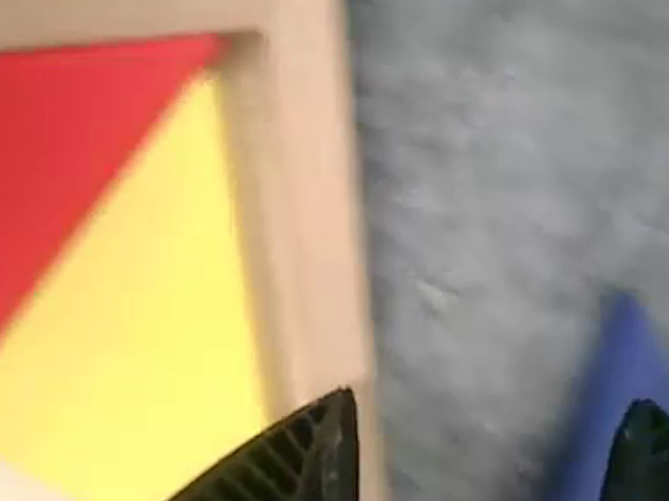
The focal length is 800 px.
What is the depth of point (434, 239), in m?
0.126
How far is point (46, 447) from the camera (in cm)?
12.6
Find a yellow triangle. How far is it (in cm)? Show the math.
Position in the image: (121, 385)
Endpoints: (69, 244), (263, 387)
Size in the image = √((263 − 69)² + (387 − 244)²) = 241 px
True size ≈ 3.5 cm
Depth = focal length × true size / size in the image = 800 × 3.5 / 241 = 11.6 cm
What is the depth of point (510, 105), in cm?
11.9
